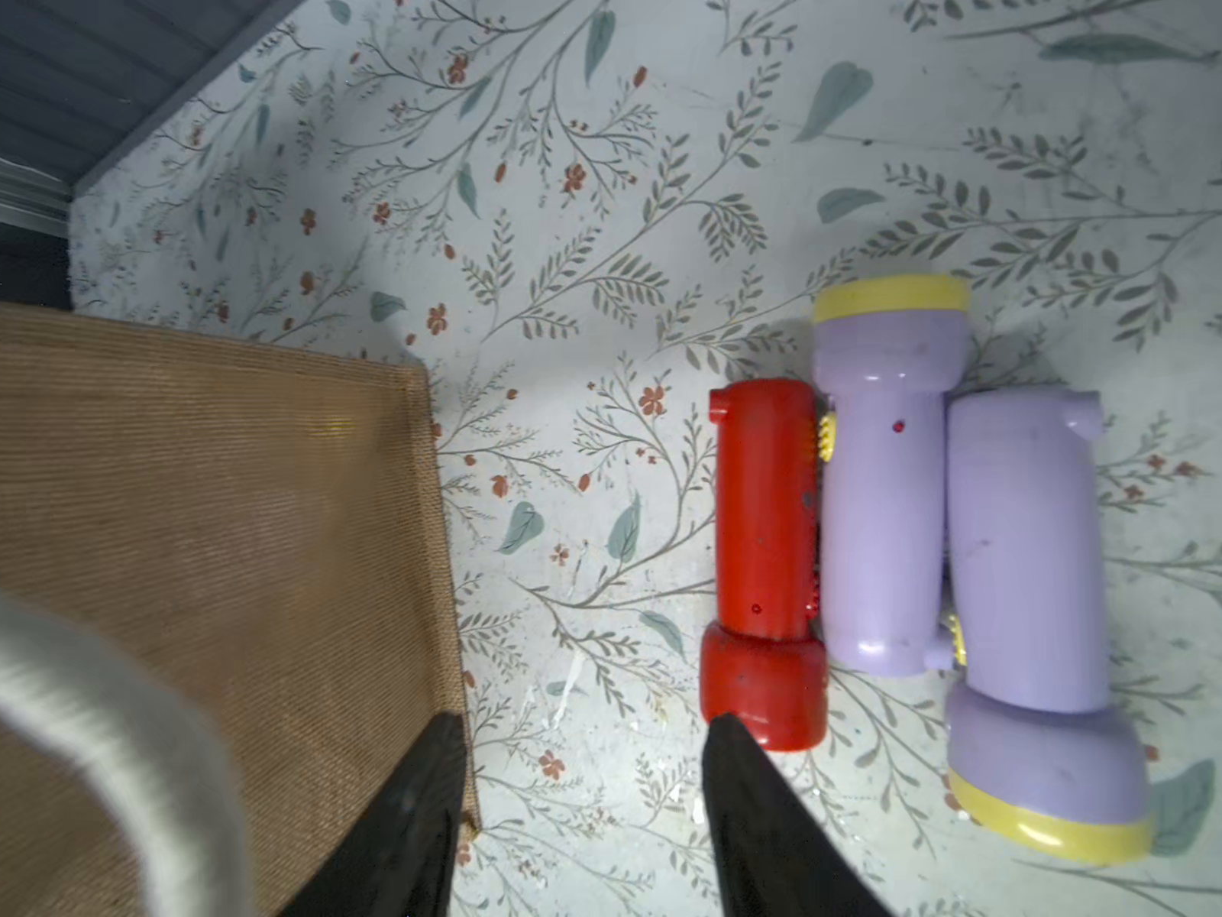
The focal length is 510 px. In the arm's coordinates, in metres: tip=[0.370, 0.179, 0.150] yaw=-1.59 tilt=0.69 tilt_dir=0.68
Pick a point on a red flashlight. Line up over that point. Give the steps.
Red flashlight: pixel (762, 660)
Spot straight below the gripper: (730, 613)
Offset right in the picture ≈ 0.011 m
Offset up in the picture ≈ -0.013 m
Picture right, in the arm's axes = (cos(yaw), sin(yaw)) = (cos(-1.59), sin(-1.59)) = (-0.019, -1.000)
Picture up, in the arm's axes = (-sin(yaw), cos(yaw)) = (1.000, -0.019)
Move = offset right * picture right + offset up * picture up = 0.011 * (-0.019, -1.000) + (-0.013) * (1.000, -0.019) = (-0.013, -0.011) m
New position = tip + move = (0.370, 0.179) + (-0.013, -0.011) = (0.357, 0.168) m
Length of the move = sqrt((-0.013)^2 + (-0.011)^2) = 0.017 m
Lined up to begin with (within 0.02 m)? 0.017 < 0.02, so yes
